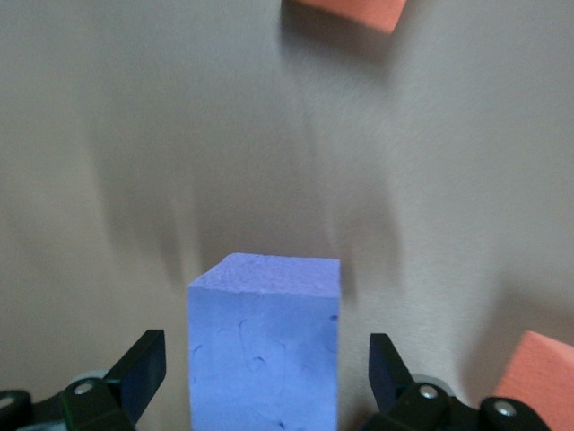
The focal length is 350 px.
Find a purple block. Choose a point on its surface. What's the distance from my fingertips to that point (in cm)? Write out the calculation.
Where the fingertips would meet: pixel (268, 350), depth ≈ 16.4 cm
Purple block: pixel (264, 312), depth ≈ 13.1 cm
Ahead = object depth - fingertip depth = 13.1 - 16.4 = -3.3 cm
Right of the fingertips ≈ 0.1 cm
Down from the fingertips ≈ -2.7 cm
Total distance = √(ahead² + right² + down²) = √((-3.3)² + 0.1² + (-2.7)²) = 4.3 cm
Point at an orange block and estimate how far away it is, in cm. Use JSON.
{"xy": [536, 379], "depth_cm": 16.5}
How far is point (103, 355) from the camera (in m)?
0.21
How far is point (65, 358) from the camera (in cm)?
21.2
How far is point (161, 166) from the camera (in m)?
0.19
